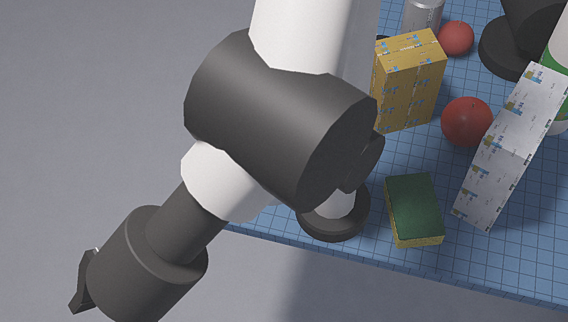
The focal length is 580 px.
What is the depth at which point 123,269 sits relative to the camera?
1.372ft

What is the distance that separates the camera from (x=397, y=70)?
0.829 m

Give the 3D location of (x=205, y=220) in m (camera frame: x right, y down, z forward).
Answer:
(-0.054, 0.041, 0.401)

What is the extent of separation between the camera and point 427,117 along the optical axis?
95.3 centimetres

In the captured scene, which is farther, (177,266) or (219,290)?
(219,290)

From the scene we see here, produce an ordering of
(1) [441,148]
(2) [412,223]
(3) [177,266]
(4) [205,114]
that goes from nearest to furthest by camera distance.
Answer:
1. (4) [205,114]
2. (3) [177,266]
3. (2) [412,223]
4. (1) [441,148]

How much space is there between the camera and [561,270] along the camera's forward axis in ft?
2.704

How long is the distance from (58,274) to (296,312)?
68.0 centimetres

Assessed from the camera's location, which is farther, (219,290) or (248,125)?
(219,290)

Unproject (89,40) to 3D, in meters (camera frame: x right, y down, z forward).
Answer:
(-0.713, -0.441, 2.111)

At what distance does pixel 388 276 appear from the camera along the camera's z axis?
158.0 centimetres

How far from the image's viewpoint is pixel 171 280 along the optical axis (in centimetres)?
41.7

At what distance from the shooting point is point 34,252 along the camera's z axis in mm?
1665

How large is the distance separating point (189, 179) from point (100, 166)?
151.9cm

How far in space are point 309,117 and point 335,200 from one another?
0.477 meters

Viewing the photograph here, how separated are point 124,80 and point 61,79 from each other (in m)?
0.225

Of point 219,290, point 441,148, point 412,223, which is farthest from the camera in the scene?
point 219,290

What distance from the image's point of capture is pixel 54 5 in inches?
87.37

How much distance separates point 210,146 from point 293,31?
9.1 cm

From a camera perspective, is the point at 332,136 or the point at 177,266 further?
the point at 177,266

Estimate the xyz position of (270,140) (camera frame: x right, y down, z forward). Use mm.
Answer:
(-8, -12, 337)

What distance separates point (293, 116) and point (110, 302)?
21.3 centimetres

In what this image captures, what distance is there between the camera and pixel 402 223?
834 mm
